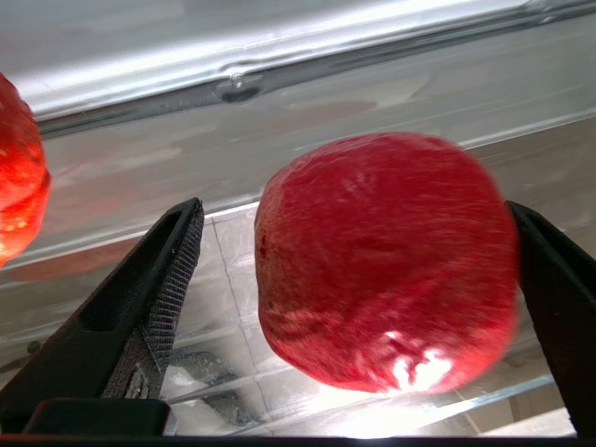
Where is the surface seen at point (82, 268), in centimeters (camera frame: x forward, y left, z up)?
(22.8, 11.9, -2.5)

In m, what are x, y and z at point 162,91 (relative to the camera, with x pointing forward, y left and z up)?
(0.213, 0.071, 0.069)

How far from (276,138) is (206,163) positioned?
0.134 feet

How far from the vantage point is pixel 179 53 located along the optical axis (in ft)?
0.66

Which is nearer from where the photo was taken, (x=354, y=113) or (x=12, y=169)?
(x=12, y=169)

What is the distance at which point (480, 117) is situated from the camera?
0.763 ft

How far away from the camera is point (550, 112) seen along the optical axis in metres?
0.23

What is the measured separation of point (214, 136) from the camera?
22.1 centimetres

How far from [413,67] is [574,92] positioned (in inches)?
4.10

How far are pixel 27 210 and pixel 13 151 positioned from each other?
18mm

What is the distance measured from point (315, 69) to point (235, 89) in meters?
0.04

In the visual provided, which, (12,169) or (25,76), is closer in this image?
(12,169)

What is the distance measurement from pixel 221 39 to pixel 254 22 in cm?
1.8

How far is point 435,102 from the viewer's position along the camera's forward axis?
22.8 cm

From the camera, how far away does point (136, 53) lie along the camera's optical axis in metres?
0.20

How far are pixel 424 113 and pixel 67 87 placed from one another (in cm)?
18.8

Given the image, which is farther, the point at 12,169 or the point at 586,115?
the point at 586,115

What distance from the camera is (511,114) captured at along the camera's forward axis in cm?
23.4

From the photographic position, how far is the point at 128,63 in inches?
7.85

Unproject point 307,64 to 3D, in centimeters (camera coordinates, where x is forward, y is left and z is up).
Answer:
(21.7, -0.5, 8.6)

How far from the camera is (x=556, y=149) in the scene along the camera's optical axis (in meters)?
0.24
